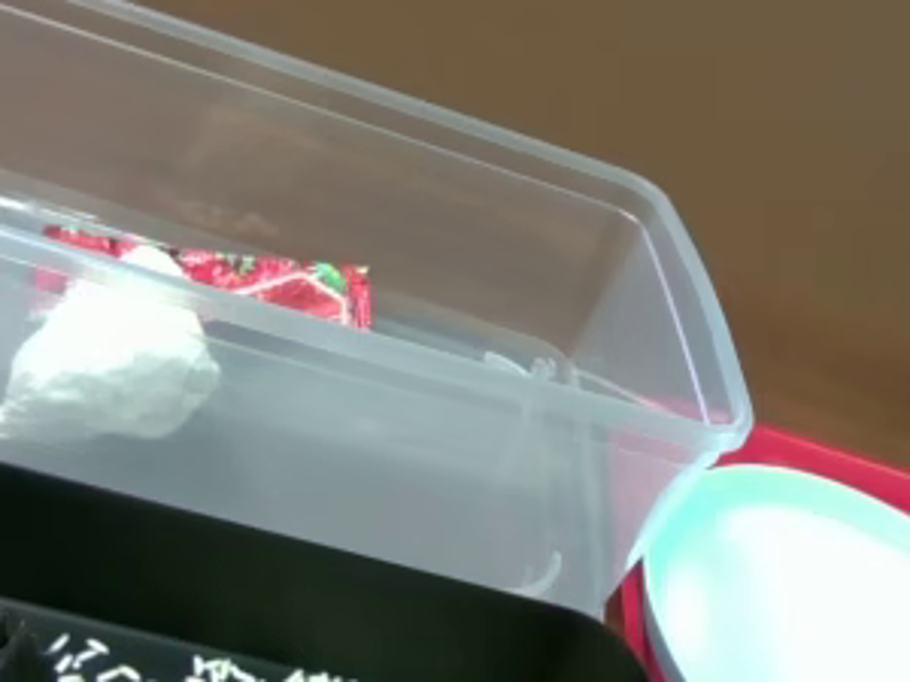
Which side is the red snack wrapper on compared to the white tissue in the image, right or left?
right
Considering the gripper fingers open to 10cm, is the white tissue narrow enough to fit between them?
Yes
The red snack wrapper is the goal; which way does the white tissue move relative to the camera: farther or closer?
farther
